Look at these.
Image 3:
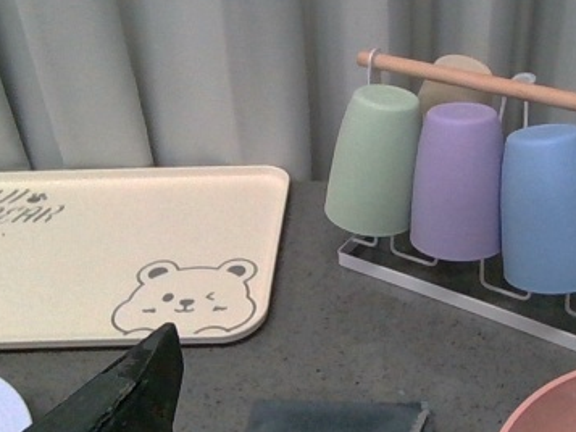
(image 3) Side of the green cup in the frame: right.
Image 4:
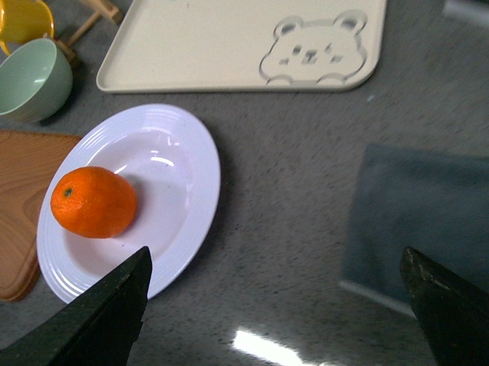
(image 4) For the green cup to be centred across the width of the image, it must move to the right.
